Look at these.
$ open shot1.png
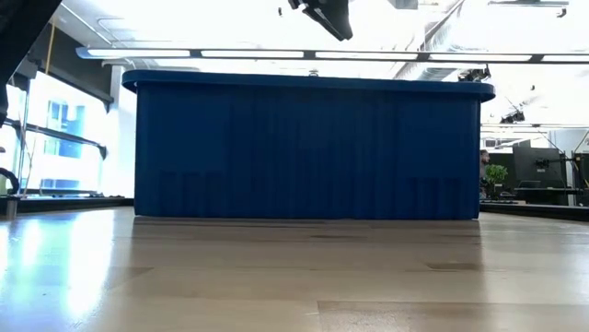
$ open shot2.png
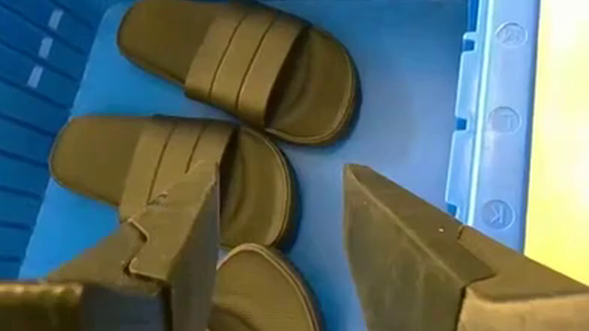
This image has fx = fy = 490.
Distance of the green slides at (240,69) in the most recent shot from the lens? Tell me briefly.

Estimated at 396 millimetres.

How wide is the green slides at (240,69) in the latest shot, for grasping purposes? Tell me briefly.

roughly 98 millimetres

